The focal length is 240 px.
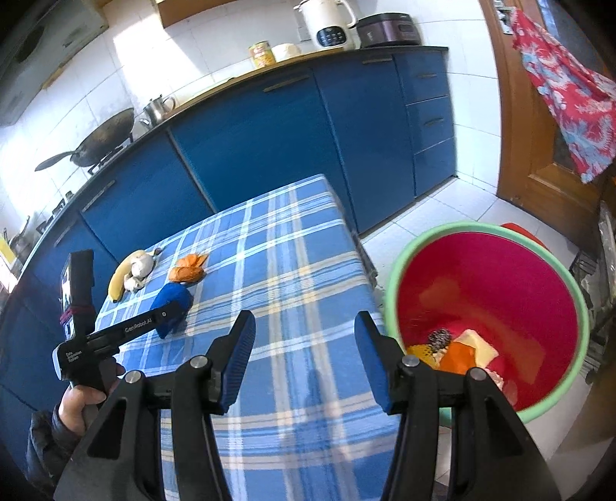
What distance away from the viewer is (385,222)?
110.3 centimetres

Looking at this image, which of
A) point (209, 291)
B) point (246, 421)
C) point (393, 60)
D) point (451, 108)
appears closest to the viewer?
point (246, 421)

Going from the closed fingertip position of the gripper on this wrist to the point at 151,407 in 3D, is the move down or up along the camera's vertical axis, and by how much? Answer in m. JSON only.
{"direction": "down", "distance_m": 0.019}

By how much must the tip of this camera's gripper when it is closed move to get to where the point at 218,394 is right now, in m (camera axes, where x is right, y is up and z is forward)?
(-0.031, -0.010, -0.064)

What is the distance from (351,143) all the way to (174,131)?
592mm

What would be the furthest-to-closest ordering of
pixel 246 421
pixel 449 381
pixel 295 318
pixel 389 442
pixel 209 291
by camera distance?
pixel 209 291 → pixel 295 318 → pixel 246 421 → pixel 389 442 → pixel 449 381

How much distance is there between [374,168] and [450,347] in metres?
0.757

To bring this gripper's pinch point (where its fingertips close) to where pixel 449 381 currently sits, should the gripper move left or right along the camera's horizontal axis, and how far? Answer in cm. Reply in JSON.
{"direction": "right", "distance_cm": 5.2}

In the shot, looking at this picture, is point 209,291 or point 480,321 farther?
point 480,321

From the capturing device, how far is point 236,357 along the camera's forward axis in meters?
0.088

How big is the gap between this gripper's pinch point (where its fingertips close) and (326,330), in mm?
82

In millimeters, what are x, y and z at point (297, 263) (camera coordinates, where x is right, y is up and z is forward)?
(-11, -9, 277)

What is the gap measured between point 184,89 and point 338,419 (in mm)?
1251

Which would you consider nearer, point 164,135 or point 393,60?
point 164,135

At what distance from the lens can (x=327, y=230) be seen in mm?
302

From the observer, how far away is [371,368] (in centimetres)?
8.8

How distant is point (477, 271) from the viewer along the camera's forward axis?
0.276m

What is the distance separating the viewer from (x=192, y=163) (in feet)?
1.917

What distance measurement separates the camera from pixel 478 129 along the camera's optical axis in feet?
2.728

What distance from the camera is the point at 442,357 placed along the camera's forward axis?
31.9cm

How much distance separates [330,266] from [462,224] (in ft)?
0.594

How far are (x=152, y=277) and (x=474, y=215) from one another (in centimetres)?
127.6

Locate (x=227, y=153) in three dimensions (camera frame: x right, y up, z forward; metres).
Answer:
(-0.230, 0.295, 0.617)

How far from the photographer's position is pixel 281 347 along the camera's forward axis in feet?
0.670

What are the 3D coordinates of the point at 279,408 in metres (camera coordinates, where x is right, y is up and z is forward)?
(-0.022, -0.124, 0.162)

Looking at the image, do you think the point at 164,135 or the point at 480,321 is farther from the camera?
the point at 164,135

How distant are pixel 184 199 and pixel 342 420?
27.03 inches
